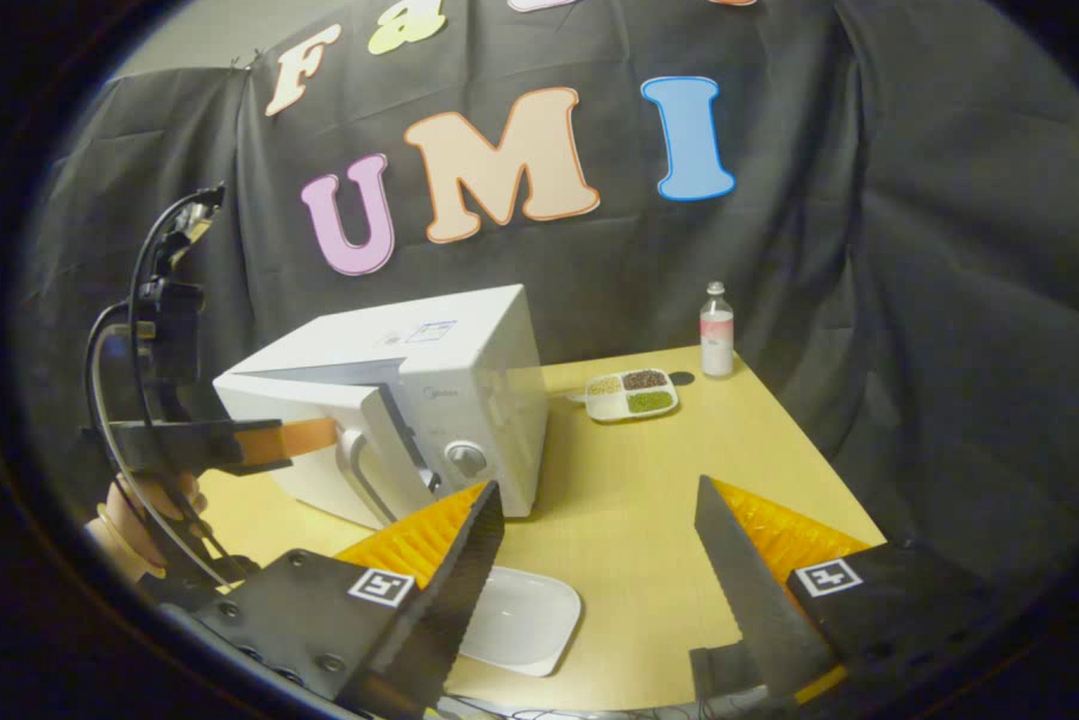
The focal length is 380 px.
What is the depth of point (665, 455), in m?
0.491
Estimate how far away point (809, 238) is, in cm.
68.6
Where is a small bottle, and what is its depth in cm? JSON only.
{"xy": [717, 330], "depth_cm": 62.0}
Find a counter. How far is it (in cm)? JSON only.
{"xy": [651, 463], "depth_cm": 47.8}
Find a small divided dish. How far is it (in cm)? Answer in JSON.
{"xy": [633, 393], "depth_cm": 64.7}
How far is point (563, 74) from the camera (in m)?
0.570
